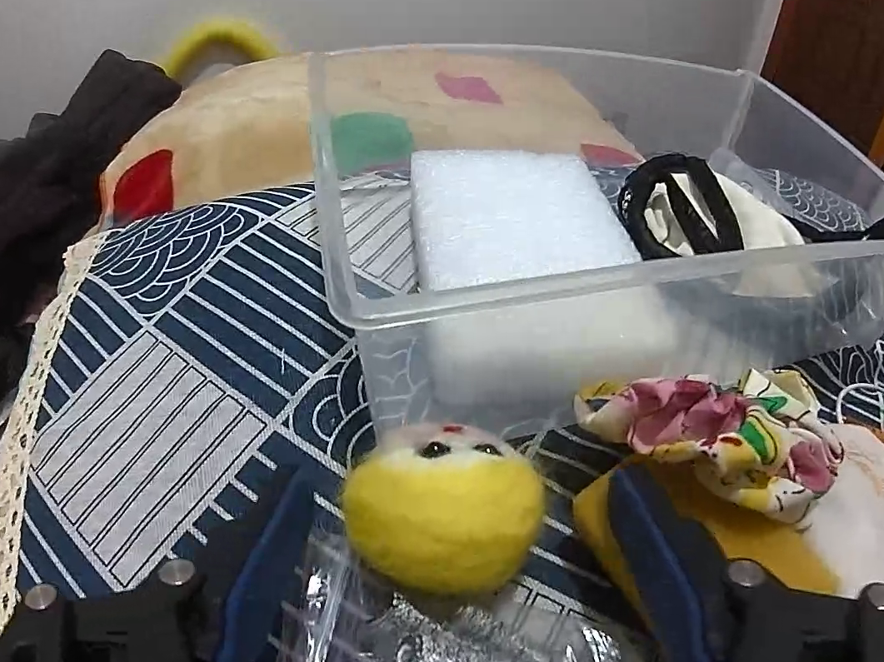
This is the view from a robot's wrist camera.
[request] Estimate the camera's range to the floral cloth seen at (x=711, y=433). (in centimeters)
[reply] 10 centimeters.
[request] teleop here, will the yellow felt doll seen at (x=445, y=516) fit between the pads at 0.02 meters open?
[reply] No.
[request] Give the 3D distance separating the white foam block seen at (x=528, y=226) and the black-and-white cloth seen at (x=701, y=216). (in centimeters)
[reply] 9 centimeters.
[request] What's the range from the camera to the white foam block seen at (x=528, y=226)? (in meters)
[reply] 0.18 meters.
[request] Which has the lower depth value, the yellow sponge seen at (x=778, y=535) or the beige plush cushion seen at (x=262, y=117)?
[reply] The yellow sponge.
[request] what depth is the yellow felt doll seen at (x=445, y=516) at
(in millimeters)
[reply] 98 millimeters.
